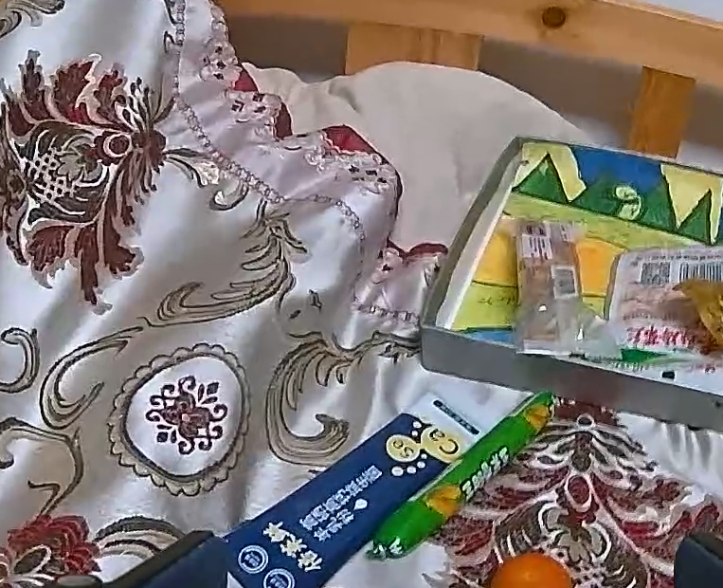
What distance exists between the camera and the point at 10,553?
214mm

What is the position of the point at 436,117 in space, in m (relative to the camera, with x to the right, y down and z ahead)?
(0.058, -0.143, 0.551)

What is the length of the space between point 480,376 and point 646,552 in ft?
0.470

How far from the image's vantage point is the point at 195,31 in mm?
510

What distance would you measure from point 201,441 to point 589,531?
0.596 feet

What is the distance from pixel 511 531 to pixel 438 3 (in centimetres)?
44.4

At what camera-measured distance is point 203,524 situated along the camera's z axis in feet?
0.873

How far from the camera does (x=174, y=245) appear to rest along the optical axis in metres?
0.426

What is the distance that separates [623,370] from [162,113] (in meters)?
0.353

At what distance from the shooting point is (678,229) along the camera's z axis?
1.641ft

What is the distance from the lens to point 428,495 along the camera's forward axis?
0.295 metres

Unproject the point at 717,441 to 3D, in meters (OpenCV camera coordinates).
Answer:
(0.197, 0.079, 0.347)

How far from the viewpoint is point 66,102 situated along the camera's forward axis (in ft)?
1.296

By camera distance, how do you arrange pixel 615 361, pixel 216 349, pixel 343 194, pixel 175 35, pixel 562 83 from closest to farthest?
pixel 216 349, pixel 615 361, pixel 343 194, pixel 175 35, pixel 562 83

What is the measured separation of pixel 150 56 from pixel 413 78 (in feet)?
0.732

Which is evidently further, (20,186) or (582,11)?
(582,11)

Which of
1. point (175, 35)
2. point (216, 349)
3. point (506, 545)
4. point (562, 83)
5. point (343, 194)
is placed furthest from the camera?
point (562, 83)

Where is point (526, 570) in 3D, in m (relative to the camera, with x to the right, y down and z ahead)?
(0.064, 0.110, 0.259)

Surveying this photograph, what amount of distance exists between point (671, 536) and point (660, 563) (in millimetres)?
15

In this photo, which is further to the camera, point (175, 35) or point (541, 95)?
point (541, 95)

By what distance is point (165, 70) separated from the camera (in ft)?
1.573

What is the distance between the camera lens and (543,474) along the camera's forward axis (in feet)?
1.061

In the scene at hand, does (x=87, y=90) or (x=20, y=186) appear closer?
(x=20, y=186)
